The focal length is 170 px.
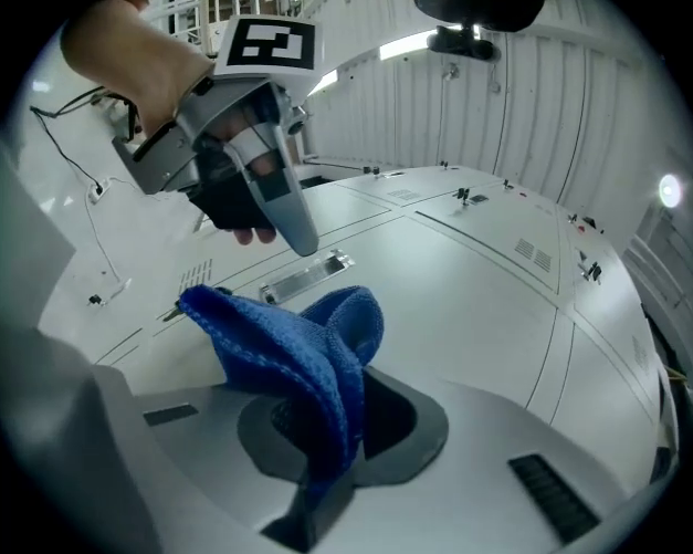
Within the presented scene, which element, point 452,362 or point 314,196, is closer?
point 452,362

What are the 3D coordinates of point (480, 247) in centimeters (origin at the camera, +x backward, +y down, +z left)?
(-19.8, -4.2, -19.0)

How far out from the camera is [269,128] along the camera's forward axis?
0.08 m

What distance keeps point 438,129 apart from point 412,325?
105.87 inches

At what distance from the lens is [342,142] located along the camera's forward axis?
120.57 inches

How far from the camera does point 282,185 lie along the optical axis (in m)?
0.10

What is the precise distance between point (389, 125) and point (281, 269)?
3.16m

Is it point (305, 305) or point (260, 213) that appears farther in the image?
point (305, 305)

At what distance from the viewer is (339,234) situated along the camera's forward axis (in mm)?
241

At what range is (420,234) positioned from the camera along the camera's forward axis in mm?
227

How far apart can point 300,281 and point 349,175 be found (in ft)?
11.97

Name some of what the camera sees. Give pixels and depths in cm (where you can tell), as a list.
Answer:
- handle [308,275]: 18.4 cm
- cloth [293,348]

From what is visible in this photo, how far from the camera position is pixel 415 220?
0.853ft

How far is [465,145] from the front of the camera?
4.637 ft

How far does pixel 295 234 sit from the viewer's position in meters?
0.13

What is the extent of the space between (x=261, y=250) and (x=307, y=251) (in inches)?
5.33

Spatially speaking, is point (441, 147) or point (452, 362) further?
point (441, 147)

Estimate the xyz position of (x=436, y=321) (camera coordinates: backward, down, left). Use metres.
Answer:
(-0.130, 0.038, -0.076)
